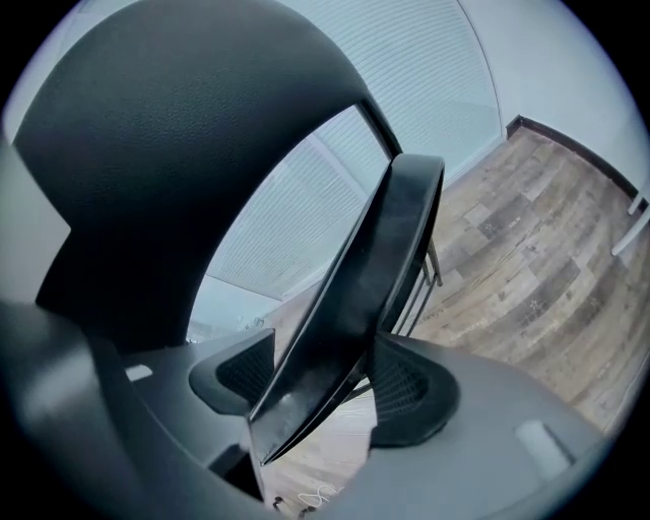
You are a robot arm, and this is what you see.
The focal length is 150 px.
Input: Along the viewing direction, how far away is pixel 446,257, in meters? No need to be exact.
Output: Roughly 0.65 m
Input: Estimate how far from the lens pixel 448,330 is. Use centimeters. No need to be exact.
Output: Roughly 52 cm
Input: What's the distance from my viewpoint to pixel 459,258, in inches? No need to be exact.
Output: Roughly 24 in
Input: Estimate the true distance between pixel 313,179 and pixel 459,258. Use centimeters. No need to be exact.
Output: Roughly 81 cm
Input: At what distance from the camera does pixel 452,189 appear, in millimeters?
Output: Roughly 739 mm
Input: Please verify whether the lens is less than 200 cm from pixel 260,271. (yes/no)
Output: Yes
